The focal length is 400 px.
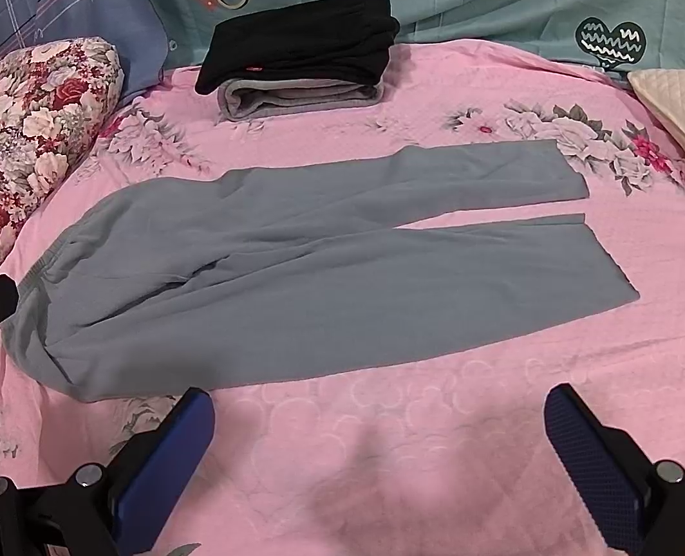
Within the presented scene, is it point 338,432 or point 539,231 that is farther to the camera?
point 539,231

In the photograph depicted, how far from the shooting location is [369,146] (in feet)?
1.507

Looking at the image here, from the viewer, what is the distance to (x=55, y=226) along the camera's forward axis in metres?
0.460

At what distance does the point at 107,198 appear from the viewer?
0.433 meters

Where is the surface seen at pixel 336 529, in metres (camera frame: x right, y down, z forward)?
(-0.007, 0.140, 0.190)

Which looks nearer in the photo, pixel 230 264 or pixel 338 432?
pixel 338 432

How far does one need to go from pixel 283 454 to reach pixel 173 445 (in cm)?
16.1

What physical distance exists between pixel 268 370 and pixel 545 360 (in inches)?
7.85

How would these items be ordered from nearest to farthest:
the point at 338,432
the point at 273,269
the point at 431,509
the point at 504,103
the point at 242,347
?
the point at 431,509
the point at 338,432
the point at 242,347
the point at 273,269
the point at 504,103

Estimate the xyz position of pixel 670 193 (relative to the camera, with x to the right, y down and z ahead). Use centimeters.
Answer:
(41.2, -10.9, 36.6)

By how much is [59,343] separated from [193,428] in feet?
1.065

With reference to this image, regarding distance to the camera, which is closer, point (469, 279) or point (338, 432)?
point (338, 432)

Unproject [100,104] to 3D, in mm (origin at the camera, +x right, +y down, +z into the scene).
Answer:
(-456, -315, 582)

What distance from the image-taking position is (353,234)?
0.355m

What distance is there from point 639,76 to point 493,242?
0.473m

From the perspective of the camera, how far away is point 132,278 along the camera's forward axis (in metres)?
0.352

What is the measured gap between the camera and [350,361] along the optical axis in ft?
0.902

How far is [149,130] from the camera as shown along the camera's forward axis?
1.842 feet

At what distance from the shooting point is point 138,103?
0.627 metres

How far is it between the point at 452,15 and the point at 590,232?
472mm

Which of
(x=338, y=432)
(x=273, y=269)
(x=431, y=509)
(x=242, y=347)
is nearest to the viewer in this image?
(x=431, y=509)

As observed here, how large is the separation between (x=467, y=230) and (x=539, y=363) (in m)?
0.146

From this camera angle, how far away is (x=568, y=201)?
0.365 m
